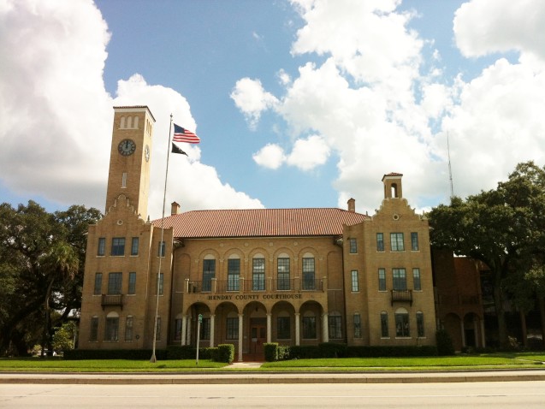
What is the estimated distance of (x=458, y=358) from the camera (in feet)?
101

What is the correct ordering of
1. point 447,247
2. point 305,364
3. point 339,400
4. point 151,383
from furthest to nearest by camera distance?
point 447,247
point 305,364
point 151,383
point 339,400

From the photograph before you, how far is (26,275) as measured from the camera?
46.5m

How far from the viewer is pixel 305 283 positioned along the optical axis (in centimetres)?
4084

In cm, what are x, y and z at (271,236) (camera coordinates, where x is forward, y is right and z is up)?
(4144, -7, -272)

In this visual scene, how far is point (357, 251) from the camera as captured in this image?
39.9m

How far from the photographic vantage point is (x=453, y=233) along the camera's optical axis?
40674 millimetres

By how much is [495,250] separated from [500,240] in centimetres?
104

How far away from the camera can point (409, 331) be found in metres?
37.8

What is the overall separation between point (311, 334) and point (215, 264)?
989 centimetres

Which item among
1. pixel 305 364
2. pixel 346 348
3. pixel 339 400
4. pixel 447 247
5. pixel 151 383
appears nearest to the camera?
pixel 339 400

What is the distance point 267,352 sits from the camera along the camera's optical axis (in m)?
33.5

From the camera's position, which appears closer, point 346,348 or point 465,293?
point 346,348

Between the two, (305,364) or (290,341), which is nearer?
(305,364)

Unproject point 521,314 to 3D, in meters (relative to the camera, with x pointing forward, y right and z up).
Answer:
(43.98, 22.36, -9.88)

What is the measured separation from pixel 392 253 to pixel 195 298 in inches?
632

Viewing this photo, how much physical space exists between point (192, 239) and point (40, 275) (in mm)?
16317

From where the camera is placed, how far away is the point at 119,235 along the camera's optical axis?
1615 inches

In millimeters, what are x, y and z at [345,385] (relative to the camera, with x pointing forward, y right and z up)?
(18419, 2734, -6804)

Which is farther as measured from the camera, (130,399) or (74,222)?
(74,222)

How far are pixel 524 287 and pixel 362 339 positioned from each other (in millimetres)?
12937

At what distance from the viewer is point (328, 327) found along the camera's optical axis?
39.7m

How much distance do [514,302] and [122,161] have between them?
34.9m
